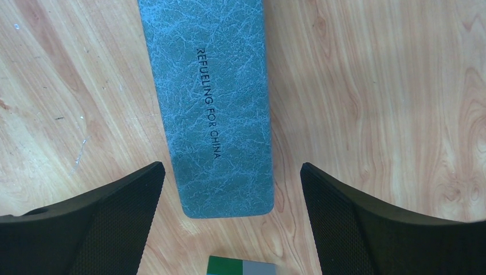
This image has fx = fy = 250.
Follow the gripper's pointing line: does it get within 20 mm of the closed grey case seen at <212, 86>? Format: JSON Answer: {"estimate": false}
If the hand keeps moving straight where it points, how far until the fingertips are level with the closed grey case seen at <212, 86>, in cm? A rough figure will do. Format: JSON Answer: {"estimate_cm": 3}
